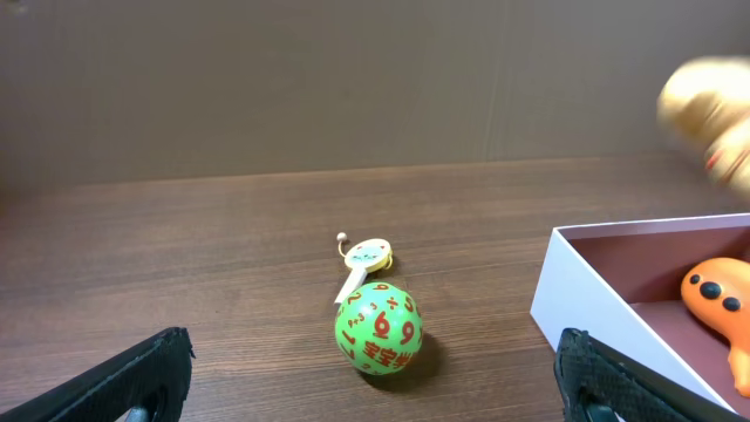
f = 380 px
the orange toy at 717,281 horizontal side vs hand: Right
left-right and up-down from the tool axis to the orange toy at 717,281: Right 0.268 meters, then down 0.107 meters
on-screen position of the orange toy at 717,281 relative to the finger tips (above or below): Above
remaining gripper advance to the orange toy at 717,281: 0.171 meters
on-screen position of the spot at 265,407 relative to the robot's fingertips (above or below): Below
